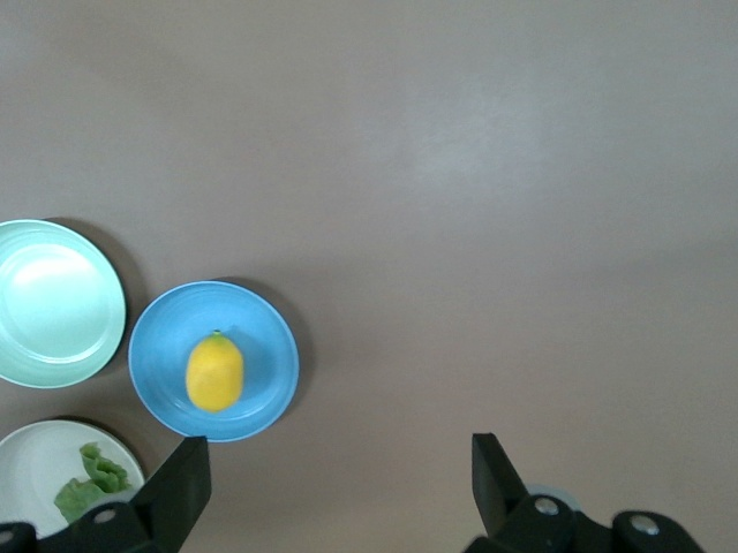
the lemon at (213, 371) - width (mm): 61
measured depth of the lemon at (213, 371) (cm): 48
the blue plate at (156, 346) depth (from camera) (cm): 52
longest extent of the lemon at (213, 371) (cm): 9
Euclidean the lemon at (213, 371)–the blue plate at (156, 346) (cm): 10
